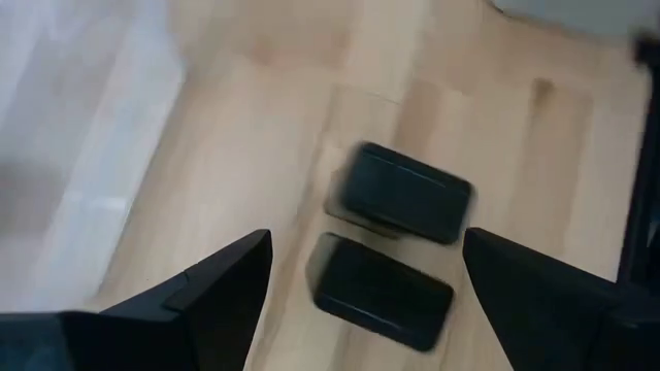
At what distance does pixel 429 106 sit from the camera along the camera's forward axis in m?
0.233

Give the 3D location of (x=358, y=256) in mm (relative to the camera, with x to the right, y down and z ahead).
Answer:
(10, 27, 134)

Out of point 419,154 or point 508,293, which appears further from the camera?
point 419,154

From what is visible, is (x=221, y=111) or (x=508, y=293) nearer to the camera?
(x=508, y=293)

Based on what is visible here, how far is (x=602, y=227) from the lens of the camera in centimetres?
23.7

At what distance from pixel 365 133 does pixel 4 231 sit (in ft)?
0.747

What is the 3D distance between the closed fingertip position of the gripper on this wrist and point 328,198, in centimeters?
10.9

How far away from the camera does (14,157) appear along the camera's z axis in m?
0.201

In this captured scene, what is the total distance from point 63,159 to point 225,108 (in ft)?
0.338

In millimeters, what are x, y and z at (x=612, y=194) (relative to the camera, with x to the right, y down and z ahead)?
(203, 4, 241)

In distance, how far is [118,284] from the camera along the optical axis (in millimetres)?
200

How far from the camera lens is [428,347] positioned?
134 millimetres

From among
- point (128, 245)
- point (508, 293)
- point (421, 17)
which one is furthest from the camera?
point (421, 17)

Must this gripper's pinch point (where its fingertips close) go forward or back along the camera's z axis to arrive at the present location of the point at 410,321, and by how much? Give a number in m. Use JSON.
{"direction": "forward", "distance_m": 0.024}

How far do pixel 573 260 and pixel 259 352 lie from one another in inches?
8.75

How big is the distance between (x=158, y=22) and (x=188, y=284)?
215mm

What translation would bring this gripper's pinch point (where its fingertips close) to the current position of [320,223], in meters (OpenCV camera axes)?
(-0.018, 0.003, 0.107)

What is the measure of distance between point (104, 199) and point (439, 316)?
0.662 ft

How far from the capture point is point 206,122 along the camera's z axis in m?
0.216

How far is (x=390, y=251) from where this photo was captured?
0.720 ft

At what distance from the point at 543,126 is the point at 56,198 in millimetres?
328

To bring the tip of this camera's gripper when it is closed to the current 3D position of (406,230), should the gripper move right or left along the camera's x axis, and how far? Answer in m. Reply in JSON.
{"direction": "right", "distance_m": 0.021}

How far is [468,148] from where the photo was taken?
233 mm

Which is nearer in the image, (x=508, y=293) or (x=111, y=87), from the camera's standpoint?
(x=508, y=293)

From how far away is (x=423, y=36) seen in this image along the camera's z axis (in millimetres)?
238

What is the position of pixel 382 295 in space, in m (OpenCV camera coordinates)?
(0.020, 0.043, 0.133)

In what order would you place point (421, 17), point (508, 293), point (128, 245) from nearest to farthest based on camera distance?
point (508, 293) → point (128, 245) → point (421, 17)
